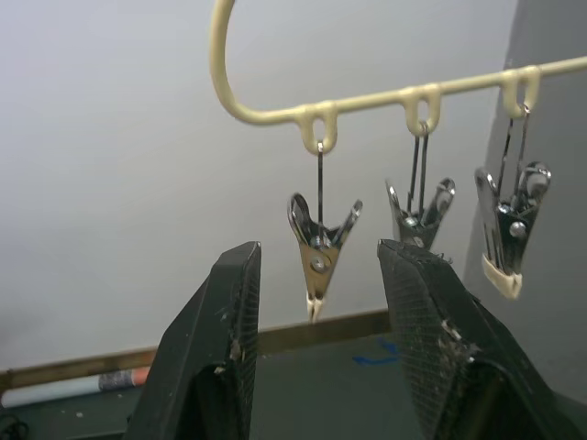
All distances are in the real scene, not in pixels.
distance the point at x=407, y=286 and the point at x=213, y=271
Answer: 43 mm
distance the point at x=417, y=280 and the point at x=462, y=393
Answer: 22 mm
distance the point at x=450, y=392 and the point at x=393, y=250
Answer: 38 mm
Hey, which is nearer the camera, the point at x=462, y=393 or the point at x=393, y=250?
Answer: the point at x=462, y=393
